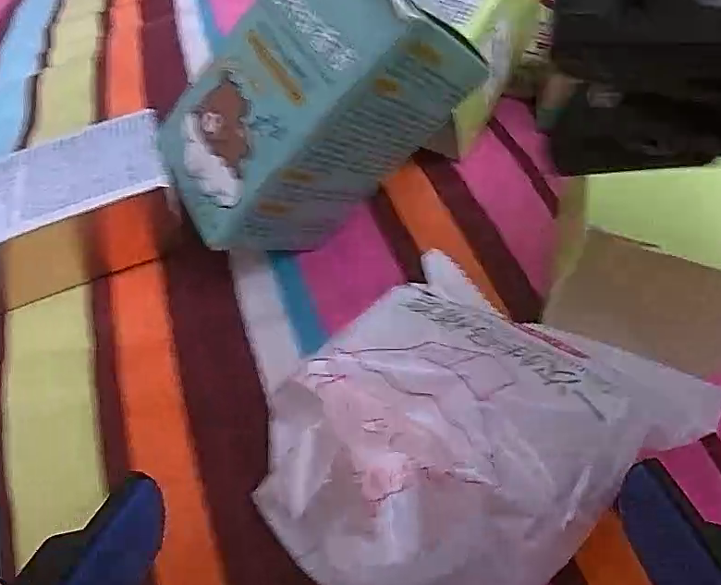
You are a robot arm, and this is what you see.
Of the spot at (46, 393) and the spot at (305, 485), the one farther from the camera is the spot at (46, 393).
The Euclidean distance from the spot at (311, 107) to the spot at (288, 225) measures 4.1 cm.
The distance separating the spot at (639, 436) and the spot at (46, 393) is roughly 15.4 cm.
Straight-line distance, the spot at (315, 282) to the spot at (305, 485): 7.9 cm.
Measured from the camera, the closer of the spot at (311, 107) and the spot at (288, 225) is the spot at (311, 107).
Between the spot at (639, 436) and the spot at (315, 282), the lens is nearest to the spot at (639, 436).
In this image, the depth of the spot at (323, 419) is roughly 10.6 cm.
